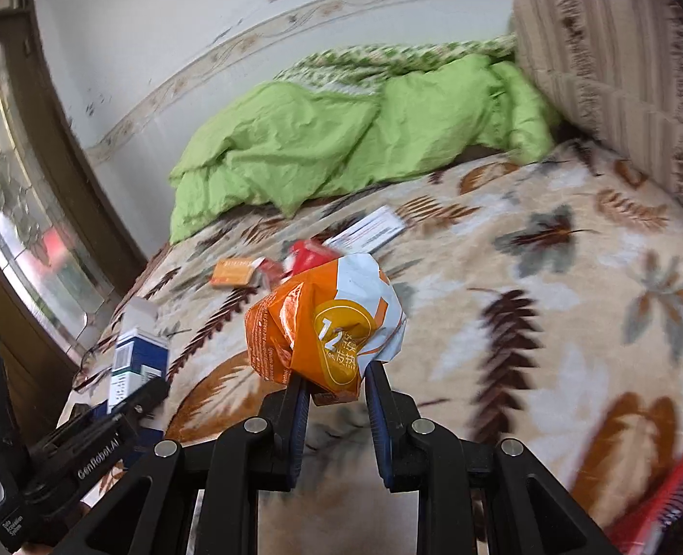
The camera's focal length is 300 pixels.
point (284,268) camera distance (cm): 36.9
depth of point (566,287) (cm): 24.0
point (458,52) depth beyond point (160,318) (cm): 8.1
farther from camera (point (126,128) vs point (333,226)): point (126,128)
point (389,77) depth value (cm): 65.2
